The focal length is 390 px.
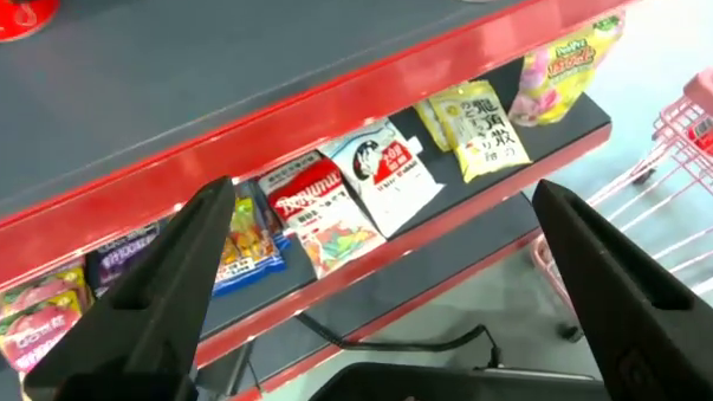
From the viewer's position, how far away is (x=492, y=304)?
1.072 m

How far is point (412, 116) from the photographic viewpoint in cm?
74.3

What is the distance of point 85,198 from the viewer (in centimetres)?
23.2

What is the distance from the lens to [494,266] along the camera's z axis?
110.8 centimetres

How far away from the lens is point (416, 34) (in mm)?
271

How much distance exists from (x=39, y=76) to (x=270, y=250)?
1.257 feet

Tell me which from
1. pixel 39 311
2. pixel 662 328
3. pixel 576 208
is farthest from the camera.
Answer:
pixel 39 311

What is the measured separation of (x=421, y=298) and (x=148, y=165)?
858mm

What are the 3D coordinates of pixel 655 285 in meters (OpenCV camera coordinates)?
(0.067, 0.019, 0.085)

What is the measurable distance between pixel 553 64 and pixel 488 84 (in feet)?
0.453

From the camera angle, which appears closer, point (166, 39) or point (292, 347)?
point (166, 39)

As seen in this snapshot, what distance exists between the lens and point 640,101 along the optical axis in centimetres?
139.2

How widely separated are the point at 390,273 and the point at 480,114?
0.476m

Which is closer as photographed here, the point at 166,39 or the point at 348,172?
the point at 166,39

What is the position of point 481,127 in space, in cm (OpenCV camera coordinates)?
(22.8, -13.2, 70.4)

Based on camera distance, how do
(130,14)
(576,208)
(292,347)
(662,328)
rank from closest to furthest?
(662,328), (576,208), (130,14), (292,347)

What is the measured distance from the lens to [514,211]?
1.066 m

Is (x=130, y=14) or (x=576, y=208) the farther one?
(x=130, y=14)

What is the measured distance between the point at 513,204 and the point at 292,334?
69.2cm

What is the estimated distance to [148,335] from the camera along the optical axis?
7.4 centimetres

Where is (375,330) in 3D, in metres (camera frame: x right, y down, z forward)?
(0.048, 0.332, 0.969)

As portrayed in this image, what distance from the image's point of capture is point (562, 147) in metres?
0.711

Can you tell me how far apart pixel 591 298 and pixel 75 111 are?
30.0 centimetres
